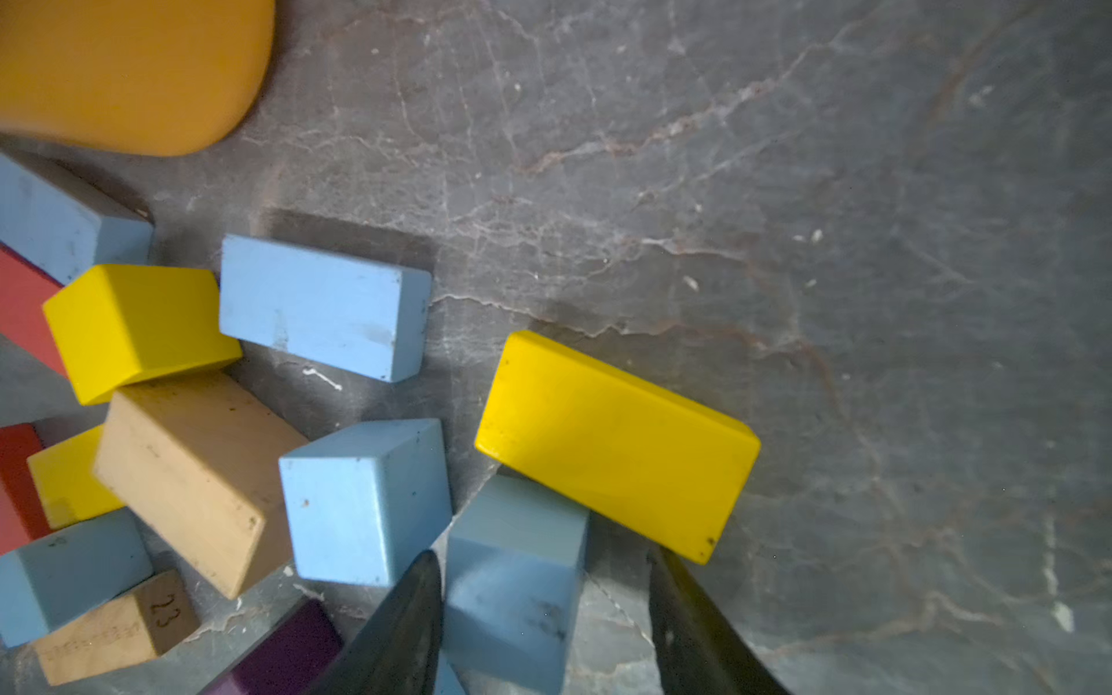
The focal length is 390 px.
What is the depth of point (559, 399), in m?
0.092
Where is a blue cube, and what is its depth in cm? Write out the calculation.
Pixel: (511, 603)
Endpoints: (446, 569), (580, 595)
Apparent size = sqrt((580 - 446)^2 + (595 - 569)^2) = 136 px
Real size: about 3.0 cm
Depth = focal length * real size / apparent size = 390 * 3.0 / 136 = 8.6 cm
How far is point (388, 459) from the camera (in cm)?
9.2
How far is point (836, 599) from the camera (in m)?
0.095
